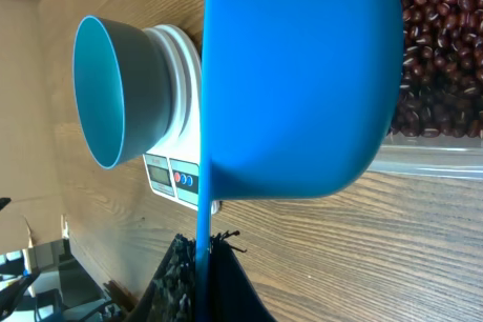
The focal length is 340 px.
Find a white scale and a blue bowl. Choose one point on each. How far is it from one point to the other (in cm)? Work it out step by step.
White scale: pixel (173, 157), depth ~ 41.7 cm
Blue bowl: pixel (120, 69), depth ~ 30.9 cm
Difference in the image plane ~ 9.5 cm
Depth difference = 41.7 - 30.9 = 10.8 cm
Distance = sqrt(difference in the image plane**2 + depth difference**2) = sqrt(9.5**2 + 10.8**2) = 14.4 cm
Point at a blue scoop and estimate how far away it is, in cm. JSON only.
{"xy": [303, 26], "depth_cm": 8.4}
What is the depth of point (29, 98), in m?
1.029
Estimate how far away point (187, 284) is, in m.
0.067
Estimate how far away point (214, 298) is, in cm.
6.7
